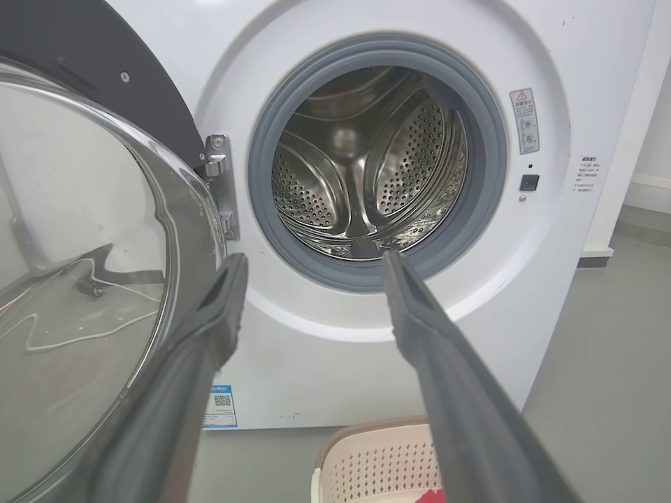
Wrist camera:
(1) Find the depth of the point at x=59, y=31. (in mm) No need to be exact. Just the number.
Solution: 210
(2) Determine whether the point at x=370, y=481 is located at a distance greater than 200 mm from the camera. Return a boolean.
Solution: True
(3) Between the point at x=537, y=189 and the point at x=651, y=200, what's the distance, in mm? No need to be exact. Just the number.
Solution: 1572
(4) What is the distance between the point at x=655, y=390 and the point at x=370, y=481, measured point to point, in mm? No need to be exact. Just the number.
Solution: 692
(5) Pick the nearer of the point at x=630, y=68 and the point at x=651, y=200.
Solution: point at x=630, y=68
